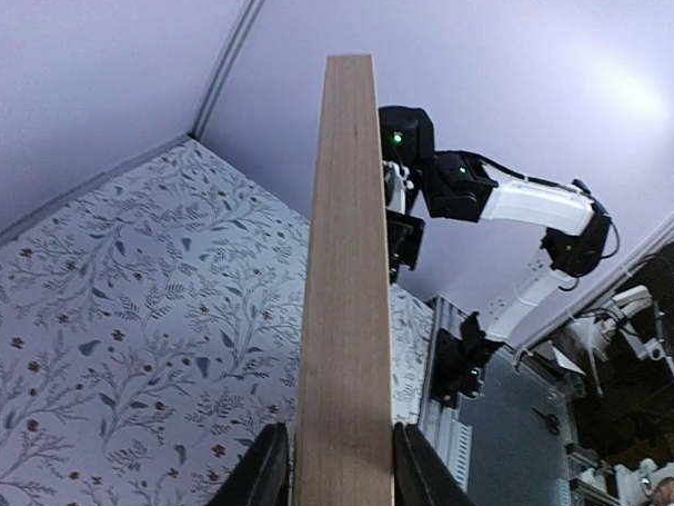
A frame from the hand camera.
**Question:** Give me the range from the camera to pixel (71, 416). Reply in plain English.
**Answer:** Seen from the camera, pixel (71, 416) lies at a depth of 33.8 centimeters.

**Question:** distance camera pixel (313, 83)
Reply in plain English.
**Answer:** The z-distance from the camera to pixel (313, 83) is 75.1 centimeters.

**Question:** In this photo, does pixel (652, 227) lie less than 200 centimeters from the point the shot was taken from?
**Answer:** yes

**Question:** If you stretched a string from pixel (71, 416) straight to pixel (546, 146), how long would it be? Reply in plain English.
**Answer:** The estimated distance from pixel (546, 146) to pixel (71, 416) is 91.2 centimeters.

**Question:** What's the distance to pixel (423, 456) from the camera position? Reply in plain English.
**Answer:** Seen from the camera, pixel (423, 456) lies at a depth of 7.4 centimeters.

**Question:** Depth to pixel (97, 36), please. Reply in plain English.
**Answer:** The depth of pixel (97, 36) is 38.8 centimeters.

